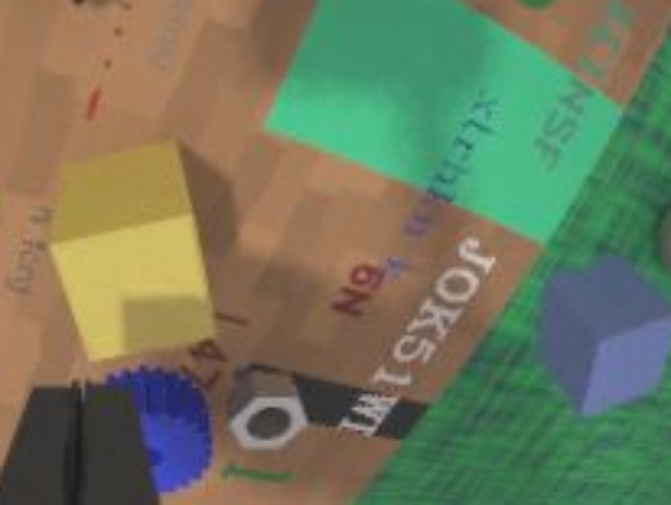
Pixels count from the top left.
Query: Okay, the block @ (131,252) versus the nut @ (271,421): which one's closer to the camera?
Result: block
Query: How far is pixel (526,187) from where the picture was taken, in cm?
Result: 22.0
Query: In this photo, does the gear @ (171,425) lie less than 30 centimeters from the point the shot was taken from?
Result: yes
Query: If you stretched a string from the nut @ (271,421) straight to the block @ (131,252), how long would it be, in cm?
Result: 12.0
